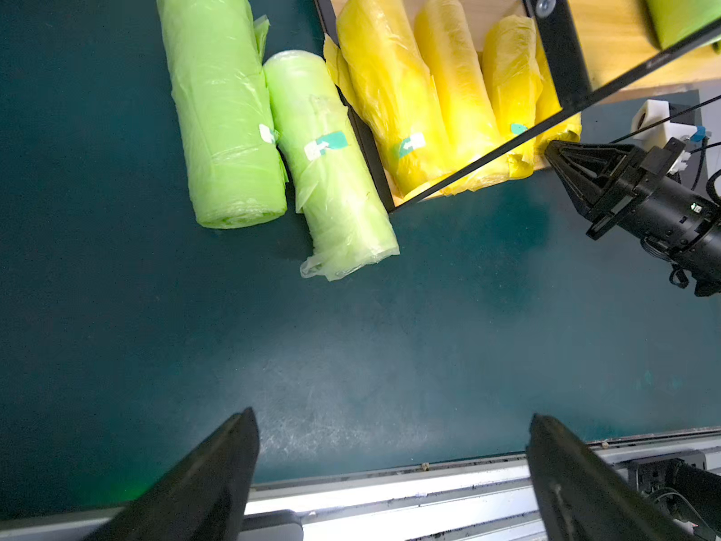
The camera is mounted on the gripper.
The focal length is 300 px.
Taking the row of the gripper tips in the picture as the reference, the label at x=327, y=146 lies above it.
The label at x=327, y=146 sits 16.0 cm from the gripper's fingertips.
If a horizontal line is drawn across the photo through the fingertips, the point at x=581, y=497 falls below it.
